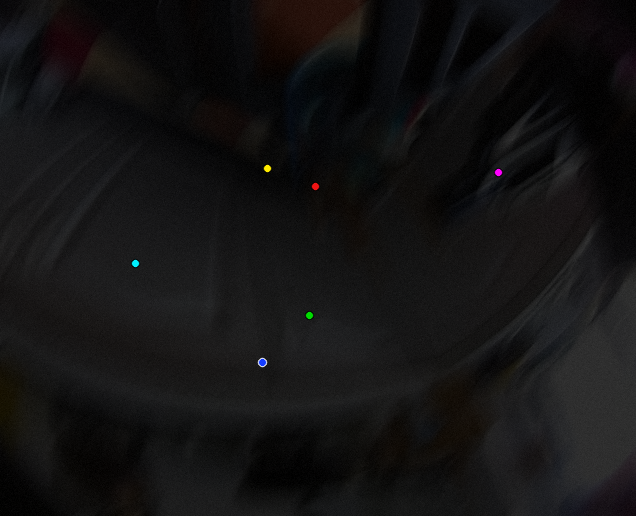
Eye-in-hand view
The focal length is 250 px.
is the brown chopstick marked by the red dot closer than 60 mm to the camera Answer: No
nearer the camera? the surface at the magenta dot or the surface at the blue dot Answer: The surface at the magenta dot
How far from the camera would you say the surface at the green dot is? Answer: About 465 mm
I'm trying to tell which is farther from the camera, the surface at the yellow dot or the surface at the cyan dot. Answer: The surface at the yellow dot
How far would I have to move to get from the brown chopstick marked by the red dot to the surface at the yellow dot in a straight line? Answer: About 740 mm
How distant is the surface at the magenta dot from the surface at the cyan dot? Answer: About 436 mm
